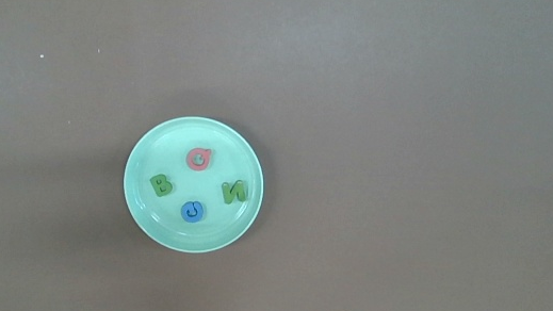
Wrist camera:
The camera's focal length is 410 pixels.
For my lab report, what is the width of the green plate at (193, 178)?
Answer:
19.8 cm
